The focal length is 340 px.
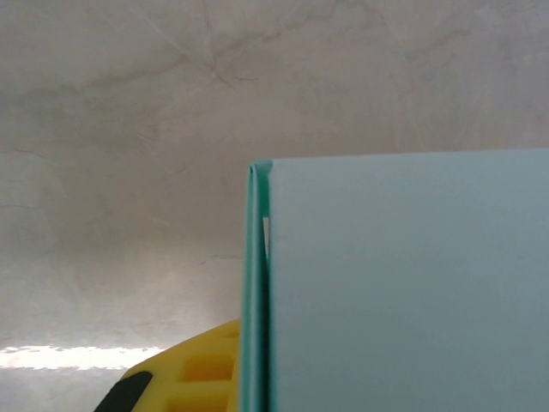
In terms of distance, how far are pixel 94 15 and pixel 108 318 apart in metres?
0.09

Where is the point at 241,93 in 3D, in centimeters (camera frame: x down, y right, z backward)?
(-3.9, -1.0, -11.7)

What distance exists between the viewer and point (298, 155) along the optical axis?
0.13 m

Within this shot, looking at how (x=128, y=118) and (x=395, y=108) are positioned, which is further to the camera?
(x=395, y=108)

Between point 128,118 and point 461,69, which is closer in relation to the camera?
point 128,118

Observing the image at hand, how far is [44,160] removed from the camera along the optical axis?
9.7 cm

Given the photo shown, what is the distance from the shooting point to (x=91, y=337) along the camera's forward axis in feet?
0.37

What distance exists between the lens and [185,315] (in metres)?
0.12

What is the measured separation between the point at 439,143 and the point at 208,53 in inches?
4.55

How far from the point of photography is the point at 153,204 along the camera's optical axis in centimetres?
11.2

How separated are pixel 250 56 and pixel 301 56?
0.02 m

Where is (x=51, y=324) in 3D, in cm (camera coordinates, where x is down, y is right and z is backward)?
(3.7, -6.9, -10.6)

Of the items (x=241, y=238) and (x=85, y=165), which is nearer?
(x=85, y=165)

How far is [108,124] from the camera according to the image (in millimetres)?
102

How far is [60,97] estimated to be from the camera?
95mm

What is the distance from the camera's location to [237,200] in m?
0.12

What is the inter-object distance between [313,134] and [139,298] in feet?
0.29

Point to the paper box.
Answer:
(403, 283)
